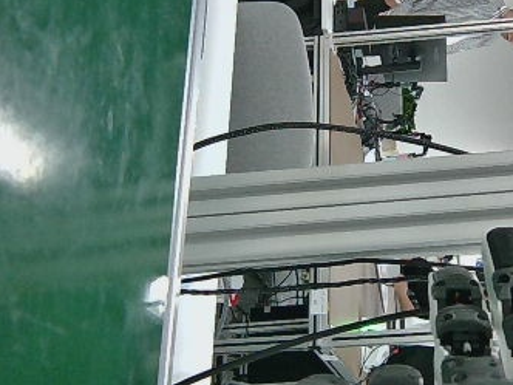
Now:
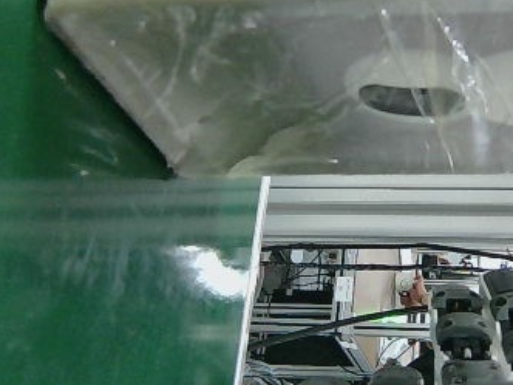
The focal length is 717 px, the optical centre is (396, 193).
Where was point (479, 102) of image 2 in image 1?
moved
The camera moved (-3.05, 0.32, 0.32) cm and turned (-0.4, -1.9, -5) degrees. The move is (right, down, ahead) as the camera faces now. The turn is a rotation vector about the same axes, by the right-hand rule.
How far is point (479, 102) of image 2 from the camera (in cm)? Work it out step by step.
Match in image 1: it moved, so can't triangulate
Depth ≈ 17.3 cm
